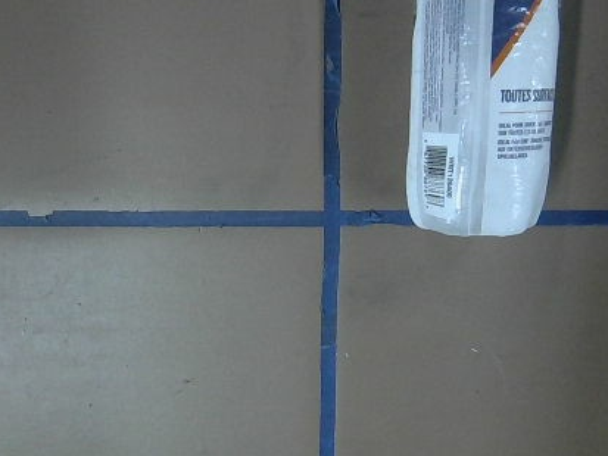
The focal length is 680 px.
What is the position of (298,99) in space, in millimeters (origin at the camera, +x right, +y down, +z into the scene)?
(-4, -77, 412)

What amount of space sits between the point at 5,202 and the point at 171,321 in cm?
12.8

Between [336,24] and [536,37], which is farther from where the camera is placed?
[336,24]

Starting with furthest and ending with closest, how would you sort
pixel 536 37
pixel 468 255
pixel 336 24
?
pixel 468 255, pixel 336 24, pixel 536 37

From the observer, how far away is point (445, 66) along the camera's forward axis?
0.347 m

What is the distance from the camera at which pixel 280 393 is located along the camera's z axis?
44.8 cm

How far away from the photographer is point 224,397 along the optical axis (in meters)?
0.448

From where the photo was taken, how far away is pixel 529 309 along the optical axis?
0.440 metres

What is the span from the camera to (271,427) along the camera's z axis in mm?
453

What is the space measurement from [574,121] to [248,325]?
237mm

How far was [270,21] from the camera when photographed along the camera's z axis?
0.403 metres

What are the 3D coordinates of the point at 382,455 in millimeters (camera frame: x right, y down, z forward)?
(53, 154, 458)

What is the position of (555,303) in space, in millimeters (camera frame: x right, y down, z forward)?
(161, 49, 440)

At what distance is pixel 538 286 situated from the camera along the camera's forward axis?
0.437 m

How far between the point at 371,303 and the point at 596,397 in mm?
164

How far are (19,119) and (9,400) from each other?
0.614ft

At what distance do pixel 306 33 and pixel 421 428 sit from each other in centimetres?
26.6

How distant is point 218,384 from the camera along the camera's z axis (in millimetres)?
446

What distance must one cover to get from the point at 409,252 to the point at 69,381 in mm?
239

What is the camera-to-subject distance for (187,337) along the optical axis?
1.442ft

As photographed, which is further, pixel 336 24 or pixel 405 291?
pixel 405 291

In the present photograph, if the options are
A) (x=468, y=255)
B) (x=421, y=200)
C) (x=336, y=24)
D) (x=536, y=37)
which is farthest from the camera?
(x=468, y=255)

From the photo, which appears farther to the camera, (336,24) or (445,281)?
(445,281)
